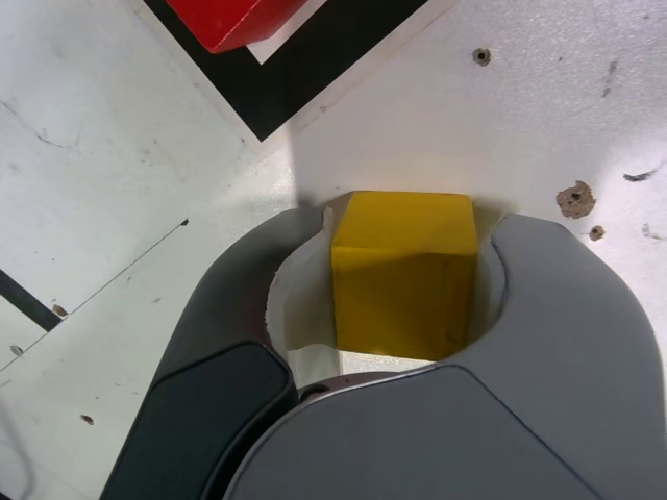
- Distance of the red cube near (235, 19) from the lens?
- 8.6 cm
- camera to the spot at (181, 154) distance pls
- 15.3 cm
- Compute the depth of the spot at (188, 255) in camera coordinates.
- 17.9 cm
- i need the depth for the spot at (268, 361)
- 7.0 cm
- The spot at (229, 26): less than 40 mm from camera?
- no
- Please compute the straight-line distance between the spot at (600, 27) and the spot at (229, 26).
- 9.4 cm
